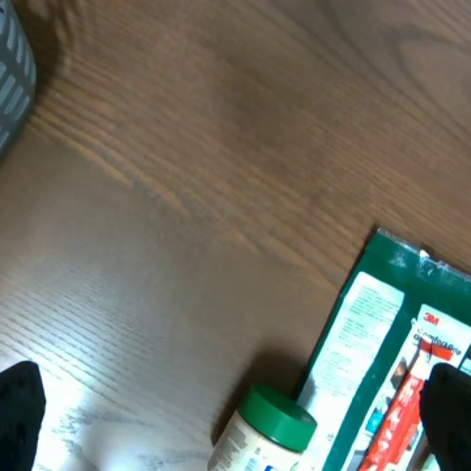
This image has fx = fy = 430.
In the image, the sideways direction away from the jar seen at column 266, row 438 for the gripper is left.
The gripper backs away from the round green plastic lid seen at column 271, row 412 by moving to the left.
